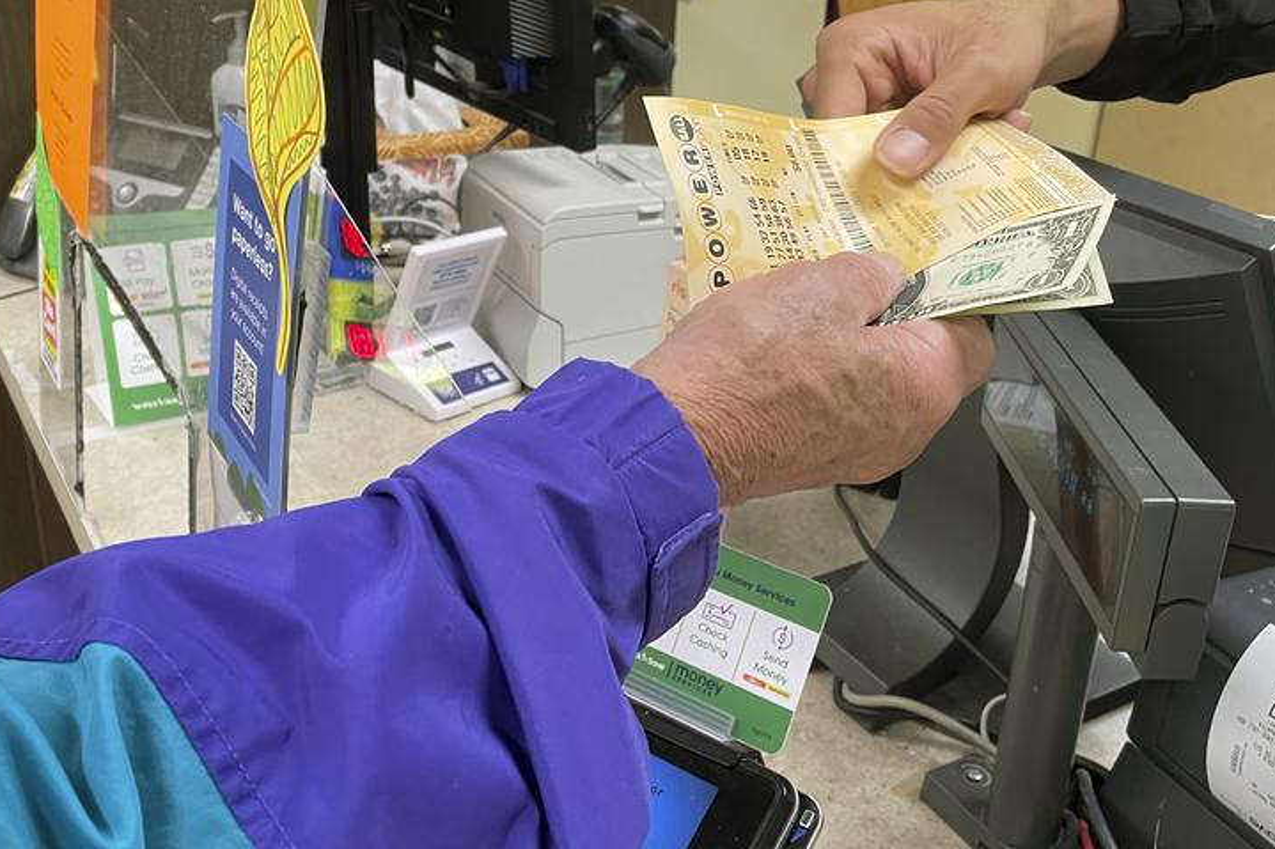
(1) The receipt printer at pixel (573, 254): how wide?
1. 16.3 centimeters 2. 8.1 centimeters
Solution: 1
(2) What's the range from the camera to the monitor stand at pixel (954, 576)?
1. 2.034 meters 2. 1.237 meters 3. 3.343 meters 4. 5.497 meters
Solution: 2
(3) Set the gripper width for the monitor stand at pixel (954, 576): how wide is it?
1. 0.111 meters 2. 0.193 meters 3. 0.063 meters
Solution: 2
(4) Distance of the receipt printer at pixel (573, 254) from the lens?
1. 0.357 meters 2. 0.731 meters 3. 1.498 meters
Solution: 3
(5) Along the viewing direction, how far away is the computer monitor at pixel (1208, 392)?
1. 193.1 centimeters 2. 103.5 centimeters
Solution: 2
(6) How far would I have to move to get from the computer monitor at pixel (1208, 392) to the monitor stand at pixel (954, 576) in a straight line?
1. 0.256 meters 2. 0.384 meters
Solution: 1
